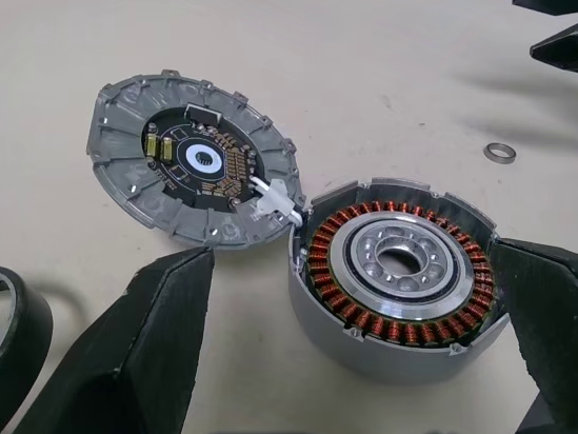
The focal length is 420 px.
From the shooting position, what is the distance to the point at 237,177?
17.2cm

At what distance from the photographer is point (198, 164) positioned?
16.5cm

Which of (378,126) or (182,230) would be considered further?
(378,126)

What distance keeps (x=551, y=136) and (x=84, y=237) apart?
0.28 metres

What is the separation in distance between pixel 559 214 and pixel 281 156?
15.5 centimetres

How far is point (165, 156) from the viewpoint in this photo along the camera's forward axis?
0.16 meters

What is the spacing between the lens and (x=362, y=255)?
16.0 cm

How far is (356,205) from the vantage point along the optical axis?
183mm

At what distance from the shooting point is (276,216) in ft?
0.54

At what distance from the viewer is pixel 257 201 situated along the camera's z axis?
16.5 centimetres

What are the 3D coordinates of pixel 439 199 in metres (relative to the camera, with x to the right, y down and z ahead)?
(0.067, -0.008, 0.183)

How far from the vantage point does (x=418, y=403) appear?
143mm

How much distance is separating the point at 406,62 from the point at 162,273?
309mm

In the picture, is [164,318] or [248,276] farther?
[248,276]

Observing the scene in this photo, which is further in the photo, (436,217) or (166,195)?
(436,217)

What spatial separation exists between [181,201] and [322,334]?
6.8cm

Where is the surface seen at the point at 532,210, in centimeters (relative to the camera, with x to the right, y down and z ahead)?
(13.1, -0.4, 21.9)
